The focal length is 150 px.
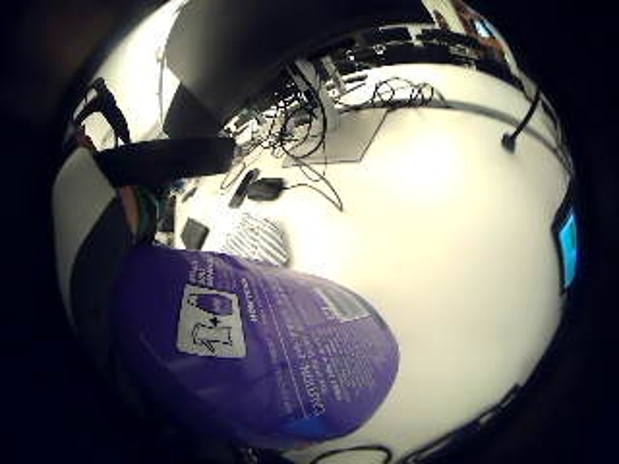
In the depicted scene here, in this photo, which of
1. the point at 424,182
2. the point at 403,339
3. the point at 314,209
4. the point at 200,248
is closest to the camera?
the point at 403,339

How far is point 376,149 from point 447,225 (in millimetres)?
177

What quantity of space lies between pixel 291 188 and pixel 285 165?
0.323ft

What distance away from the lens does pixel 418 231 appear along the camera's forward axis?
0.482 feet

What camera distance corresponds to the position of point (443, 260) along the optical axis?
11.9 centimetres

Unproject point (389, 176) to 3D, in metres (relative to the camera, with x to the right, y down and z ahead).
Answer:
(0.113, -0.070, 0.198)

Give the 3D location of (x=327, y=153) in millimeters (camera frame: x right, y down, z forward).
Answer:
(29, -148, 289)

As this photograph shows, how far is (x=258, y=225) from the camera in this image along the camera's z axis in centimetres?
25.4

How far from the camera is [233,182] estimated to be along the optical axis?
508 mm

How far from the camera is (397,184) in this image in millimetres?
186

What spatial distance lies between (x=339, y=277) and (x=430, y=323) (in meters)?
0.116

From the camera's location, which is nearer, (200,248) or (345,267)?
(345,267)

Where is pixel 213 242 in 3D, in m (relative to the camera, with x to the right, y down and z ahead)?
(-0.293, 0.056, 0.372)

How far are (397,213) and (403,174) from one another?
2.61 inches

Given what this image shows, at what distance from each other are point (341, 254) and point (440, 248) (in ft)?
0.388

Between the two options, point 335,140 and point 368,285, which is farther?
point 335,140

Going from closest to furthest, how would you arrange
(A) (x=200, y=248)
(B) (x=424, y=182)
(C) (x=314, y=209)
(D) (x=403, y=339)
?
(D) (x=403, y=339), (B) (x=424, y=182), (C) (x=314, y=209), (A) (x=200, y=248)

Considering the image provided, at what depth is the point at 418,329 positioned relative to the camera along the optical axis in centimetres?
10.3

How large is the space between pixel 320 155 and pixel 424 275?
28.6 cm

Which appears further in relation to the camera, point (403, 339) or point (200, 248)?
point (200, 248)

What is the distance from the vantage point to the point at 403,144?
210 mm

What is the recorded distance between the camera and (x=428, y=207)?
15.1 cm

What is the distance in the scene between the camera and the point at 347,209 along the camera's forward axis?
0.210 m
